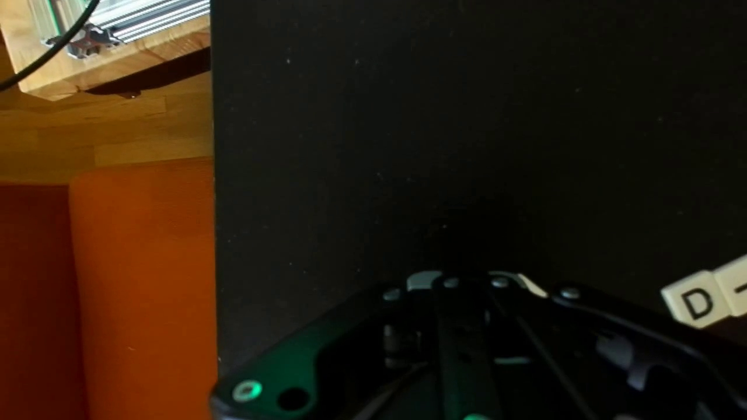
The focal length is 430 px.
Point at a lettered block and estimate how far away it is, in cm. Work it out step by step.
Position in the image: (693, 298)
Edges: (671, 312), (720, 291)
Size in the image = √((720 - 671)² + (312 - 291)²) = 53 px
Actual size ≈ 2.0 cm
Distance from the camera = focal length × actual size / size in the image = 430 × 2.0 / 53 = 16.2 cm
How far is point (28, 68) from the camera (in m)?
0.253
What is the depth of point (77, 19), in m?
0.264
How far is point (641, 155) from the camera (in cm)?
16.8
